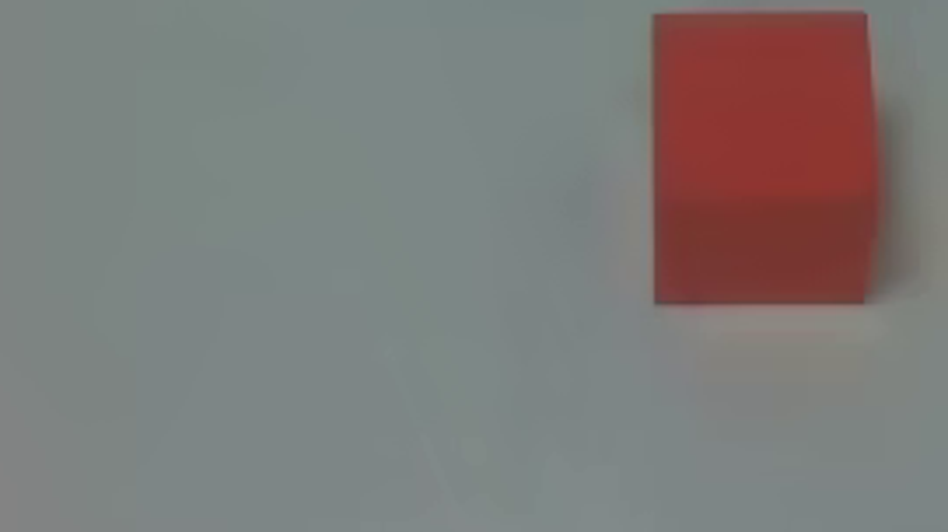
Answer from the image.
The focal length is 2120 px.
Query: Does the red cube near (767,120) measure less than 3.8 inches in width?
Result: Yes.
Query: Which lateral direction should the red cube near (767,120) be displaced in so that it is horizontally centred in the frame, the camera remaining stationary?
Result: left
